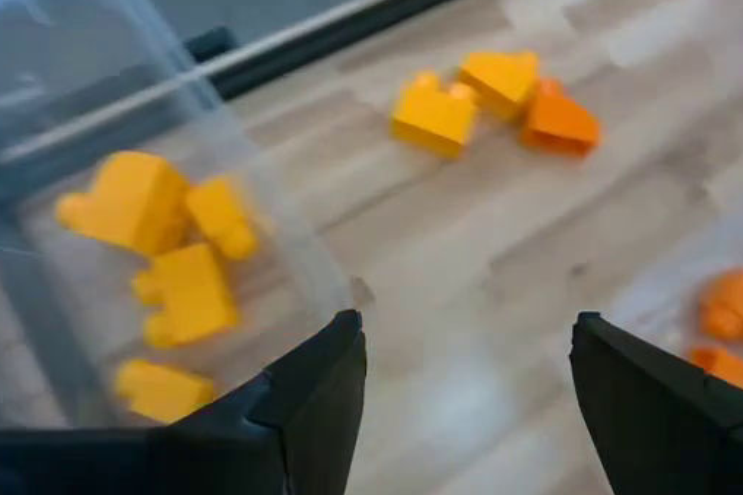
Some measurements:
**Question:** gripper has to go right for the small yellow block at (165, 392)?
1: Yes
2: No
**Answer:** 2: No

**Question:** How much further along its pointing direction must the tool tip go to reach the level of the small yellow block at (165, 392)?
1: 16.7 centimeters
2: 57.0 centimeters
3: 30.9 centimeters
**Answer:** 1: 16.7 centimeters

**Question:** What is the up/down distance the TCP must travel in the tool frame to align with the small yellow block at (165, 392)?
1: 14.3 centimeters down
2: 14.3 centimeters up
**Answer:** 1: 14.3 centimeters down

